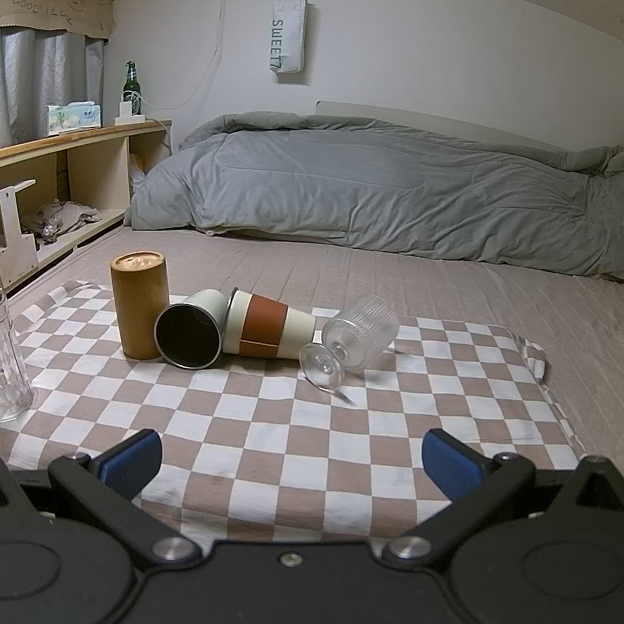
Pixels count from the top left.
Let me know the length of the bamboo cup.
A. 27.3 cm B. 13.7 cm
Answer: B
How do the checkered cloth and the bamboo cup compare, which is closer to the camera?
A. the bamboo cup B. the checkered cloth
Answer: B
